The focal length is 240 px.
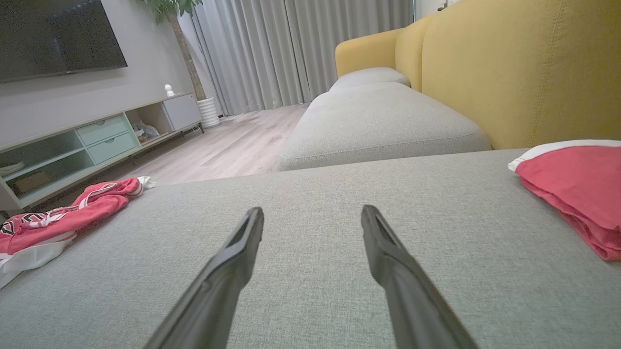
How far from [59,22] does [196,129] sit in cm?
163.3

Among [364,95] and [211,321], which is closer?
[211,321]

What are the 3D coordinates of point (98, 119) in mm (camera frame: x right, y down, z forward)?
(-1641, -432, 1867)

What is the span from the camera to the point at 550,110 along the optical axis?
478 mm

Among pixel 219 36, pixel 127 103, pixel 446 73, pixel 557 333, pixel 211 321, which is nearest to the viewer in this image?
pixel 211 321

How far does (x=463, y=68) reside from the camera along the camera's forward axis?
812 millimetres

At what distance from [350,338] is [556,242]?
19.9cm

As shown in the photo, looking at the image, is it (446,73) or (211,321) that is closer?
(211,321)

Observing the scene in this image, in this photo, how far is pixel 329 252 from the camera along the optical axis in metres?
0.236

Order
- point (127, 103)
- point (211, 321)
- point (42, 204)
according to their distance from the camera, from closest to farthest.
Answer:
1. point (211, 321)
2. point (42, 204)
3. point (127, 103)

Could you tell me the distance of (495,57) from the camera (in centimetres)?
60.5

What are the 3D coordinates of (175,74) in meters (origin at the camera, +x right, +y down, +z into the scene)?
(-1.728, -1.275, 3.176)

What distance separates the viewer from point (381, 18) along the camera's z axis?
3.164 m

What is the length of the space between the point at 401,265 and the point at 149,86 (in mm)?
3431

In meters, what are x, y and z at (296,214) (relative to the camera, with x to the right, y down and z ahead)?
(-0.018, 0.051, 0.305)

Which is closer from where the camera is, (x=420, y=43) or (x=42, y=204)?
(x=420, y=43)

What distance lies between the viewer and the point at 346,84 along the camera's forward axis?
75.75 inches

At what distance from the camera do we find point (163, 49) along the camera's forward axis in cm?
301.6

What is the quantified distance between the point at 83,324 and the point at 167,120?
277.6cm

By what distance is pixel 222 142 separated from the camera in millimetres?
2484

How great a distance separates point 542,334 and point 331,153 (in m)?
0.545

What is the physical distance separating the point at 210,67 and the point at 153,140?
189.9 centimetres

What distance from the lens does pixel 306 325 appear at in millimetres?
177
